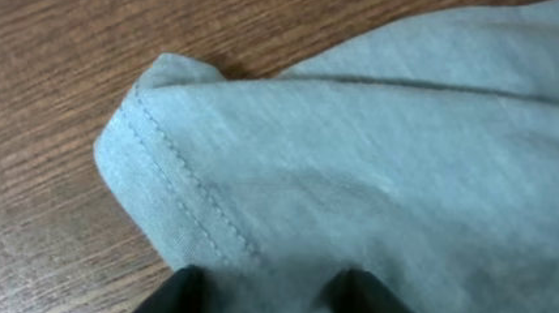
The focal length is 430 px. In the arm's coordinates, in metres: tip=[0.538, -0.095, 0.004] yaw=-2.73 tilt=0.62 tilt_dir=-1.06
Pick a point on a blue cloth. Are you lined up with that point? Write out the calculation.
Blue cloth: at (459, 157)
Going straight down, the gripper lands at: (274, 288)
Offset right in the image ≈ 0.044 m
Offset up in the image ≈ 0.031 m
Image right, in the arm's axes = (cos(yaw), sin(yaw)) = (cos(-2.73), sin(-2.73)) = (-0.916, -0.400)
Image up, in the arm's axes = (-sin(yaw), cos(yaw)) = (0.400, -0.916)
Move = offset right × image right + offset up × image up = 0.044 × (-0.916, -0.400) + 0.031 × (0.400, -0.916) = (-0.028, -0.046) m
Target = tip + move = (0.538, -0.095) + (-0.028, -0.046) = (0.510, -0.141) m
Length of the move = √((-0.028)² + (-0.046)²) = 0.054 m
Lined up (within 0.02 m)? 0.054 ≥ 0.02, so no
